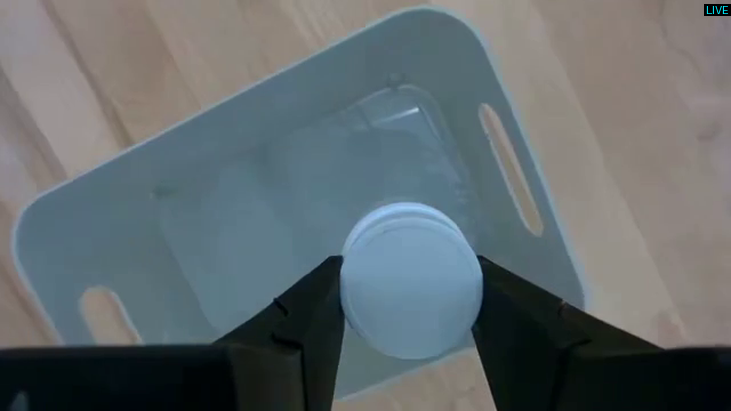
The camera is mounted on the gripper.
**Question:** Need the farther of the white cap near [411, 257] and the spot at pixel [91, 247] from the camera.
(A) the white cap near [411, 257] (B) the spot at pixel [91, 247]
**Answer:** B

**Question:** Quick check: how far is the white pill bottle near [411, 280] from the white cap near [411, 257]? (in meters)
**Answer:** 0.005 m

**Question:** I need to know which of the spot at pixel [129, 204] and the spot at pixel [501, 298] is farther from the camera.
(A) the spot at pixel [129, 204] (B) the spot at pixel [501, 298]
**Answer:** A

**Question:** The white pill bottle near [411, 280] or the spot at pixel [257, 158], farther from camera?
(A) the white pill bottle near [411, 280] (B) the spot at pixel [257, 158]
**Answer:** B

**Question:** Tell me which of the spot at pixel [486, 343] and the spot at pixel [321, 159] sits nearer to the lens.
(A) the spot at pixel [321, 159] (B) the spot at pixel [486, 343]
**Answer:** B

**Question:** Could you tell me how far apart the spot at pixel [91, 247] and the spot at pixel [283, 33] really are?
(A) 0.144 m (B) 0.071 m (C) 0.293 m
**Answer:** A

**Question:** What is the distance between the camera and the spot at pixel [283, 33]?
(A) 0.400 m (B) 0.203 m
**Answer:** B

